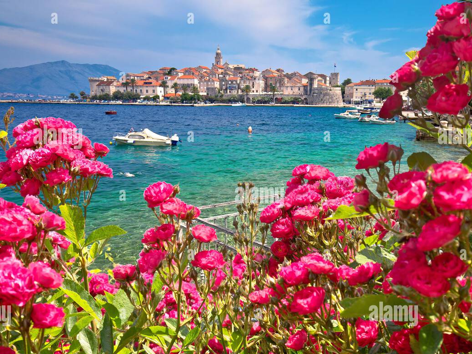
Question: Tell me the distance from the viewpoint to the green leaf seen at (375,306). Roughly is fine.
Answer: 45 centimeters

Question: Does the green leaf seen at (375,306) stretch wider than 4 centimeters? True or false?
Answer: false

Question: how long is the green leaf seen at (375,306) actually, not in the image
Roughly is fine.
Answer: 6 centimeters

